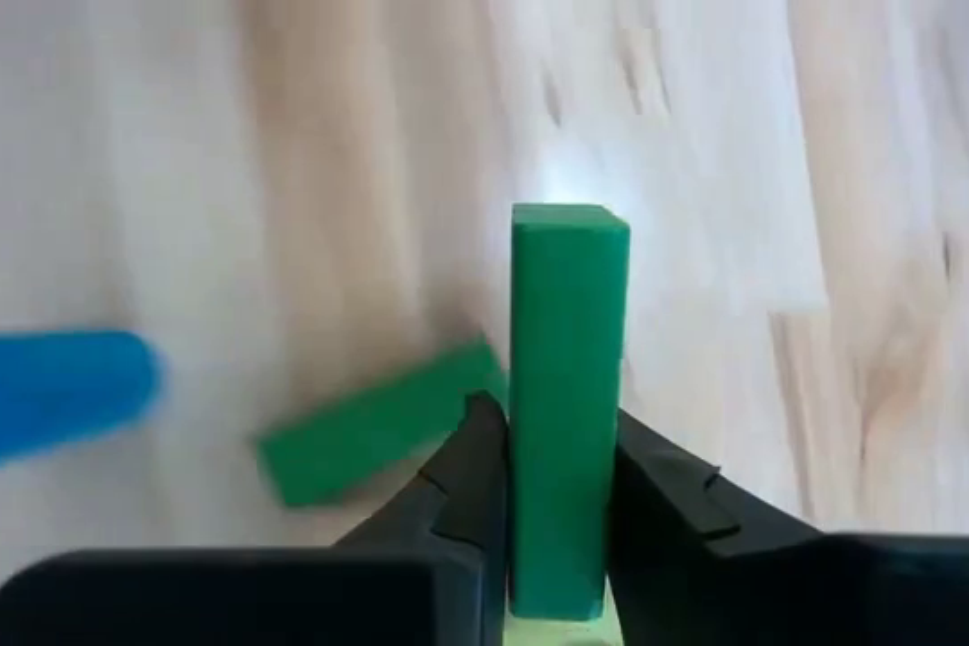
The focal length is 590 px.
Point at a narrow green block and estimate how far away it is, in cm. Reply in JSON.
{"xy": [567, 239], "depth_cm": 7.2}
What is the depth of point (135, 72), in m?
0.173
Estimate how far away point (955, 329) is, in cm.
19.5
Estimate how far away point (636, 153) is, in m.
0.185
